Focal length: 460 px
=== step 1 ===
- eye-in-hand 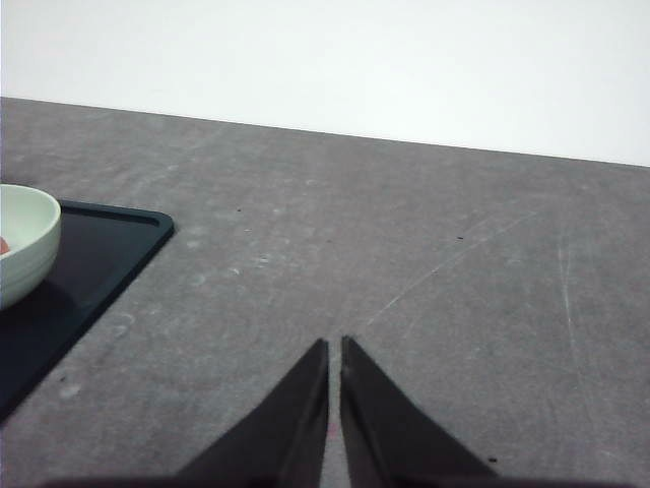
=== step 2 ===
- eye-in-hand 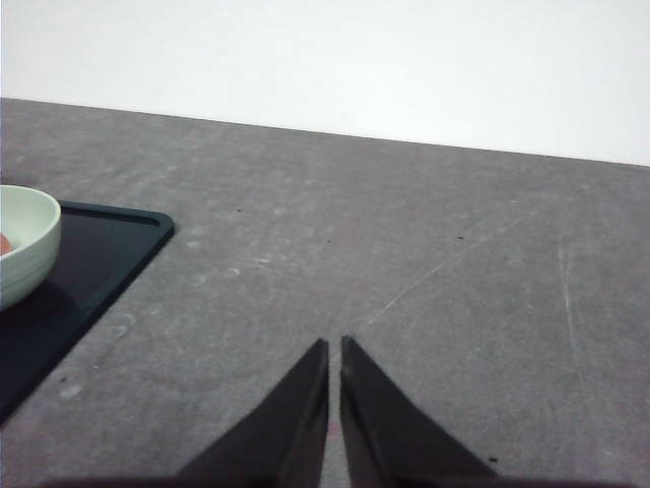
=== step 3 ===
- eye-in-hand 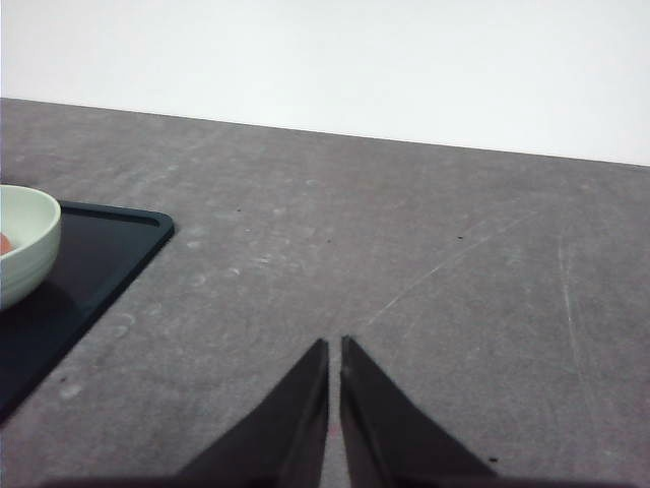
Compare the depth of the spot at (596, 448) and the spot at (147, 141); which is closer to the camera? the spot at (596, 448)
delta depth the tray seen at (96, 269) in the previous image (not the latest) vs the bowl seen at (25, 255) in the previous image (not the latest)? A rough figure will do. ~8 cm
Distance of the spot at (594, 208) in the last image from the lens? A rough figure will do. ~54 cm
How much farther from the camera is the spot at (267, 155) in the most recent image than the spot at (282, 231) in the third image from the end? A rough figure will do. 17 cm
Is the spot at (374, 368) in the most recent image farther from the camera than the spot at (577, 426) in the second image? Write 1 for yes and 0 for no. 0
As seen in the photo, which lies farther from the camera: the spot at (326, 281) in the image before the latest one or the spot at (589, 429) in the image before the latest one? the spot at (326, 281) in the image before the latest one
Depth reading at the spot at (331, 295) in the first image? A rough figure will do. ~36 cm
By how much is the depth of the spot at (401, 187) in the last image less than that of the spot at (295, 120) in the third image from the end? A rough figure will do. 16 cm
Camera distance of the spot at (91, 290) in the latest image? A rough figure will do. ~34 cm
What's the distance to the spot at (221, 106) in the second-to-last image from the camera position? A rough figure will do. ~72 cm
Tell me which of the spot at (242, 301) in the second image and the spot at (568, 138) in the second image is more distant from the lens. the spot at (568, 138) in the second image
